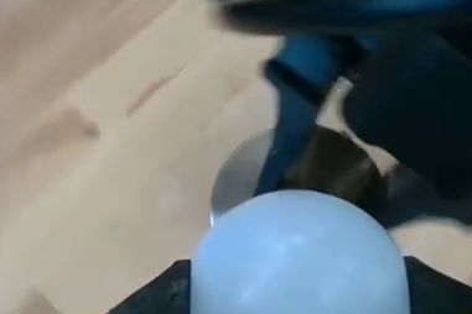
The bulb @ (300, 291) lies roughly 23 mm from the fingertips.
